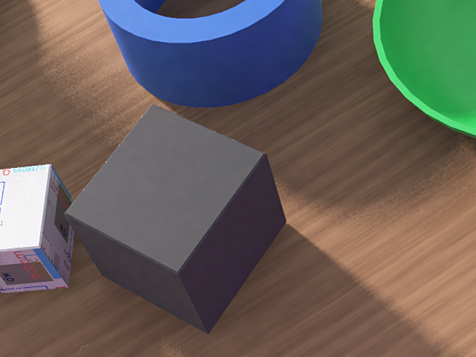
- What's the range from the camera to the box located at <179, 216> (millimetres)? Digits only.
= 403
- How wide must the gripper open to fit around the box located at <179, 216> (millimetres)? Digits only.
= 78
